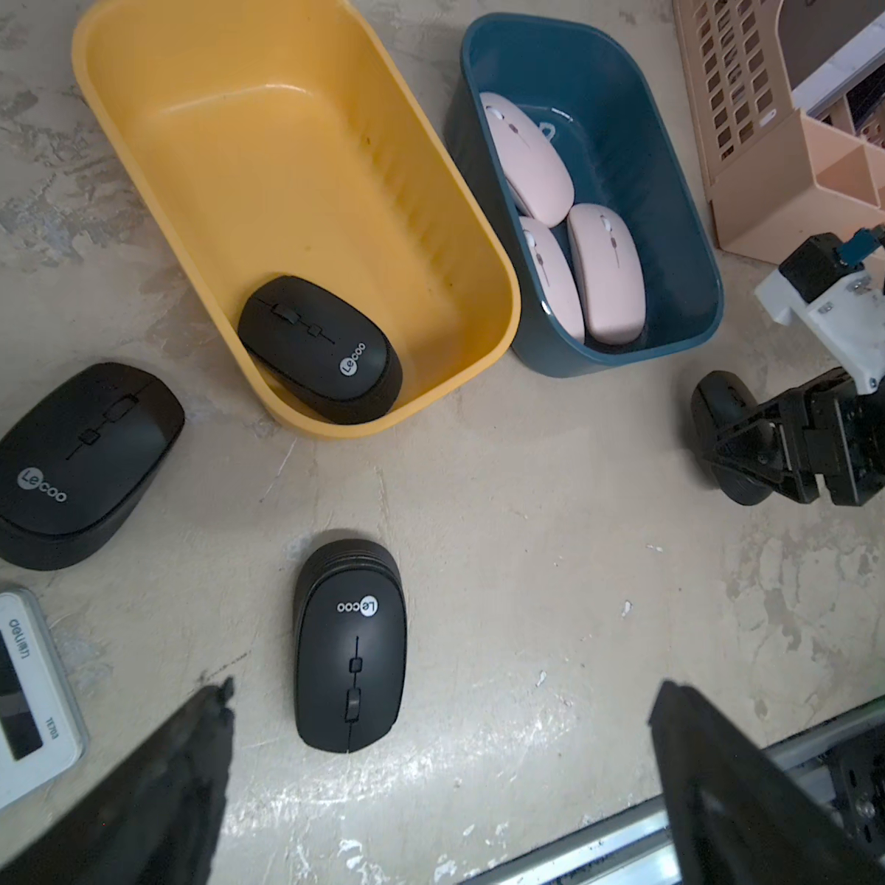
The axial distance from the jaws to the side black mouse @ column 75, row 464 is 13 centimeters.
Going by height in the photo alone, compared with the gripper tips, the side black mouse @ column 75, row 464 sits higher.
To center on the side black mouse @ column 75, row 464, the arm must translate left.
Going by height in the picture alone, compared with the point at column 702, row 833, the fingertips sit higher.
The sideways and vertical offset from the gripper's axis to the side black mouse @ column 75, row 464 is 17 centimeters to the left and 3 centimeters down.
